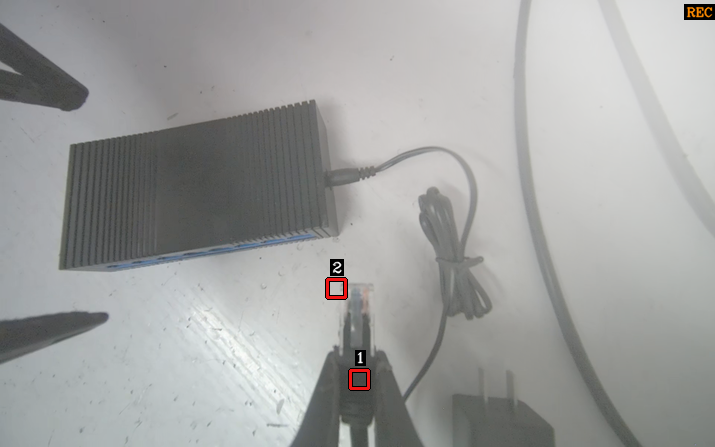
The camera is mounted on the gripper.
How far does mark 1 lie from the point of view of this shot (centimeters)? 8.1
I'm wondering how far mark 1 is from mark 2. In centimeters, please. 6.3
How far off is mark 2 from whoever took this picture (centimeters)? 14.2
